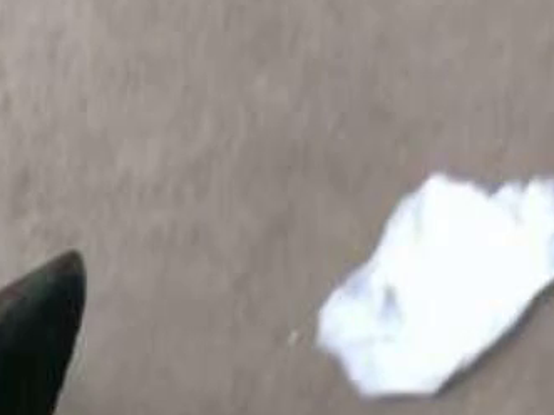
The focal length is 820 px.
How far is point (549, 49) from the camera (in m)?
0.407
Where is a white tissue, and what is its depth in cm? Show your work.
Position in the image: (466, 256)
Opposite edges: (390, 216), (506, 332)
Span in pixels = sqrt((506 - 390)^2 + (332 - 216)^2) = 164 px
Actual span: about 7.2 cm
Depth = focal length * actual span / span in pixels = 820 * 7.2 / 164 = 36.0 cm
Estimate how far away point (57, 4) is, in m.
0.499
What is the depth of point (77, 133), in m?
0.459
